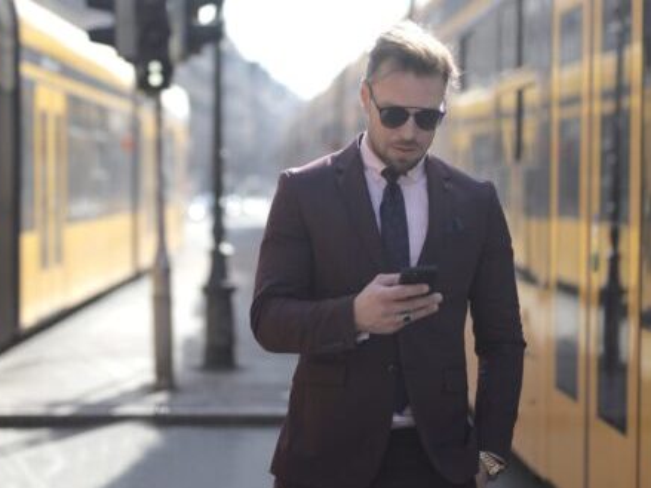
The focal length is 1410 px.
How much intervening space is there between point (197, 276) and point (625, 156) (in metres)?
20.6

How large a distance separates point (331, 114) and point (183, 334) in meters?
13.6

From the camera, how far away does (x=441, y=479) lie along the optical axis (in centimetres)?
305

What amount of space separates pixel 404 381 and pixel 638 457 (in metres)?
2.21

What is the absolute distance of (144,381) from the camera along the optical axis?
11220 mm

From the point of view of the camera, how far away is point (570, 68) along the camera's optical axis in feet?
20.5

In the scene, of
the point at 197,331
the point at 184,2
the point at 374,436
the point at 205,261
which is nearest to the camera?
the point at 374,436

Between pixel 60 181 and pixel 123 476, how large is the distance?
796 cm

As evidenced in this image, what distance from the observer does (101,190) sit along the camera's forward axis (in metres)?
18.2

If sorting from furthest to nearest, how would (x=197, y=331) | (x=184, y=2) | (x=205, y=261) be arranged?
(x=205, y=261) → (x=197, y=331) → (x=184, y=2)

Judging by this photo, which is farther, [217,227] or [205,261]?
[205,261]

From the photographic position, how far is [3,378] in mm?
11313

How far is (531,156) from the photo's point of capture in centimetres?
703

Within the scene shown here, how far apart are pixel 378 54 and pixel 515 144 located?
177 inches

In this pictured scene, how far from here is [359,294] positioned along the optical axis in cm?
283

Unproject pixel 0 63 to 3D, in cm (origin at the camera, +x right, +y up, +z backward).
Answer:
(-287, 160, -1251)

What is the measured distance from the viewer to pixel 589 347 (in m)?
5.78

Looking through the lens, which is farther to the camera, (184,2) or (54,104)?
(54,104)

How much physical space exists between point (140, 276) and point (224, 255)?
11.7m

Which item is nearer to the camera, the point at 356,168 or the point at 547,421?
the point at 356,168

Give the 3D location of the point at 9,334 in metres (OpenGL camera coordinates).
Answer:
(-2.91, -0.83, -13.06)

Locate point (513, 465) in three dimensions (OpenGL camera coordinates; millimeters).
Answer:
(1063, -1247, -7978)

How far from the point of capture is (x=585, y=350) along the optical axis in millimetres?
5857
